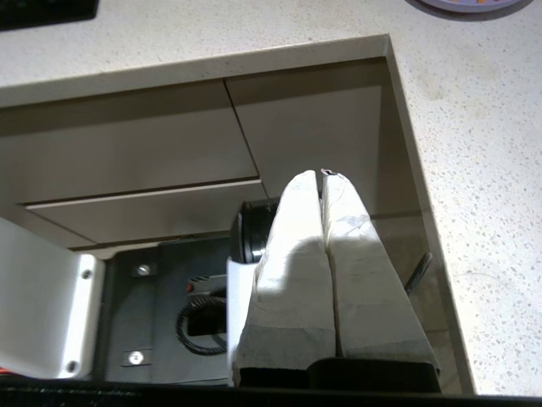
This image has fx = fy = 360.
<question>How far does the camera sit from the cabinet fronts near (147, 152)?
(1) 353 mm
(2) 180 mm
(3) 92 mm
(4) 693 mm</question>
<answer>(4) 693 mm</answer>
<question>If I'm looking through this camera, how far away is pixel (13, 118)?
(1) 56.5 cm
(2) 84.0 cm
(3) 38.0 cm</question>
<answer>(1) 56.5 cm</answer>
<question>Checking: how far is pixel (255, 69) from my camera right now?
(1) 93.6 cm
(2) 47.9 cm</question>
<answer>(2) 47.9 cm</answer>
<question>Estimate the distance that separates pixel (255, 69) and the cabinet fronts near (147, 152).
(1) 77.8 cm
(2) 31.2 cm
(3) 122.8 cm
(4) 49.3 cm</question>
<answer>(2) 31.2 cm</answer>
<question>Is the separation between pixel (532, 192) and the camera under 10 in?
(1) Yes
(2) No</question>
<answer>(2) No</answer>
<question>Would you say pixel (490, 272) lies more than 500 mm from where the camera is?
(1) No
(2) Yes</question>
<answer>(1) No</answer>
